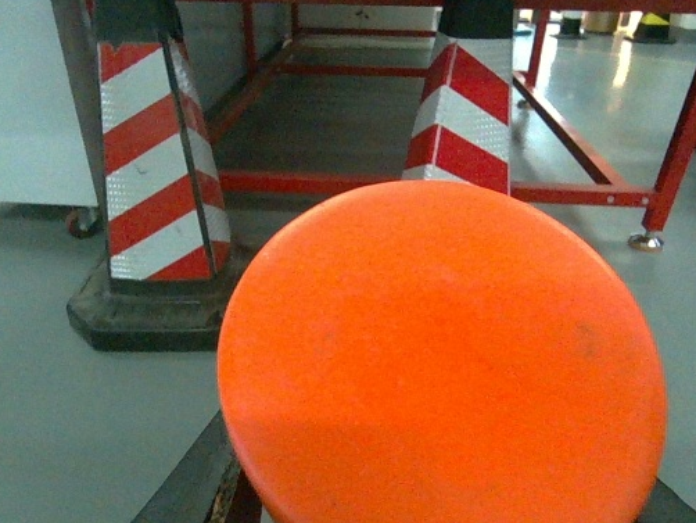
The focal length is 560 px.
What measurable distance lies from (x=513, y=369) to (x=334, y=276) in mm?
22

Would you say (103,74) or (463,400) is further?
(103,74)

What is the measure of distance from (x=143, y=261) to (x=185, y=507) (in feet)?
3.24

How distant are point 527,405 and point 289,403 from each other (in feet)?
0.09

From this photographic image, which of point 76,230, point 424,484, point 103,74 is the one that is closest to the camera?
point 424,484

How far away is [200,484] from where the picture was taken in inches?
2.76

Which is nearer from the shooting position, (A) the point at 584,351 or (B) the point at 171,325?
(A) the point at 584,351

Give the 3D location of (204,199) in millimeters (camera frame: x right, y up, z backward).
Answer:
(-253, 109, -980)

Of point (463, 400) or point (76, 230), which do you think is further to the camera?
point (76, 230)

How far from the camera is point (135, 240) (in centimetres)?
97.7

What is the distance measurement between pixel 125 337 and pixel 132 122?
36.8 cm

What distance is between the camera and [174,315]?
991 mm

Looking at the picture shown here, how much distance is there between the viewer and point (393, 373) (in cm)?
6.1

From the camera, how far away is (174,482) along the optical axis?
71mm

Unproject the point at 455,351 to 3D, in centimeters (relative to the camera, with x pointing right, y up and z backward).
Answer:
(1.2, -1.0, -6.1)

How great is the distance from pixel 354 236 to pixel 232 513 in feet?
0.12

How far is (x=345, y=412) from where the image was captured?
0.06m

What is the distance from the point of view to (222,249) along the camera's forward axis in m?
1.06

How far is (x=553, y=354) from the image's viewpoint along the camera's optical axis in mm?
62

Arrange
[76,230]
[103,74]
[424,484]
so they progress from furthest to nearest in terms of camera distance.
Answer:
1. [76,230]
2. [103,74]
3. [424,484]

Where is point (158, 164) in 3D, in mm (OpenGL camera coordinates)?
(-315, 161, -927)

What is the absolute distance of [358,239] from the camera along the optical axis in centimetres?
6.5
